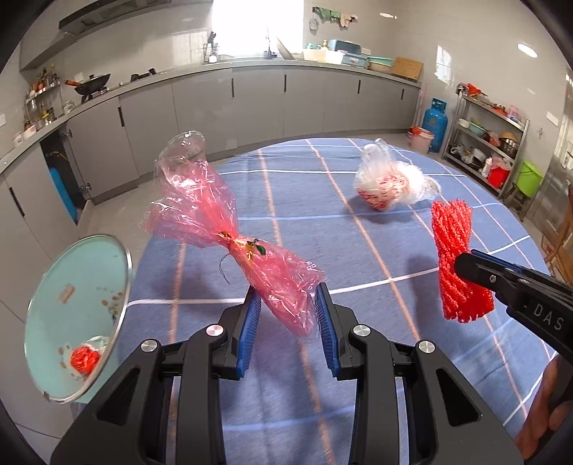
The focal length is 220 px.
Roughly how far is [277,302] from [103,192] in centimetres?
182.0

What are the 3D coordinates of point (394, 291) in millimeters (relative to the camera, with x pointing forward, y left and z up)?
(171, -93, -49)

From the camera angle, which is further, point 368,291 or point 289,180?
point 289,180

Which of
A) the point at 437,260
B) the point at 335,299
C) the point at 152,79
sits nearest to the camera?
the point at 335,299

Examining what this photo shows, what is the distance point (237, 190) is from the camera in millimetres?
256

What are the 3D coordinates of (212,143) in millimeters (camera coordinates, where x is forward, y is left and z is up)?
(1521, 565, 696)

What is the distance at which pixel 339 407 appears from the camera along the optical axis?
0.339 ft

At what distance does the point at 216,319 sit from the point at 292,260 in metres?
0.075

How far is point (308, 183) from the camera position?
0.279 meters

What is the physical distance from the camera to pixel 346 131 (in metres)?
2.072

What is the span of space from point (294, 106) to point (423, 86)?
6.562 feet

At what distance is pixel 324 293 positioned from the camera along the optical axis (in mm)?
104

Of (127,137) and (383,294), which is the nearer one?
(383,294)

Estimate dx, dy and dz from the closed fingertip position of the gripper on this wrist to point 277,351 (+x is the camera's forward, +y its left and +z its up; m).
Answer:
(0.001, 0.006, -0.042)

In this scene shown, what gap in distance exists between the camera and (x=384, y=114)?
214.2cm

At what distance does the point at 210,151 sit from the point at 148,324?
1.665 m

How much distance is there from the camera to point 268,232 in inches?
8.36

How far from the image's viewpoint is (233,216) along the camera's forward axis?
0.122 metres

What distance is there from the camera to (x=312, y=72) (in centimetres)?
146.3

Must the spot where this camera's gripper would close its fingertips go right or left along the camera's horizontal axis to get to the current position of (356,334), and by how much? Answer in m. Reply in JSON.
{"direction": "right", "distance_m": 0.026}

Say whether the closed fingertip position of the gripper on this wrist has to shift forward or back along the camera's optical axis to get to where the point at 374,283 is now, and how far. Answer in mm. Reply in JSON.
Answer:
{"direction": "forward", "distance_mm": 47}

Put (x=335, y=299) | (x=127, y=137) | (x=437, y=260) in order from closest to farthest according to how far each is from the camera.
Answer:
(x=335, y=299) < (x=437, y=260) < (x=127, y=137)

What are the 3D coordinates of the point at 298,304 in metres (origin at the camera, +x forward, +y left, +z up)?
(0.099, -0.005, -0.032)

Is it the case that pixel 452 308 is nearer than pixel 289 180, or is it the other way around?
pixel 452 308

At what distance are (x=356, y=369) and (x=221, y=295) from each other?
120 mm

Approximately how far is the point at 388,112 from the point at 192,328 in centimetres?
283.4

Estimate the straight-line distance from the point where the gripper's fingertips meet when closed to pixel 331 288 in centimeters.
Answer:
5.6
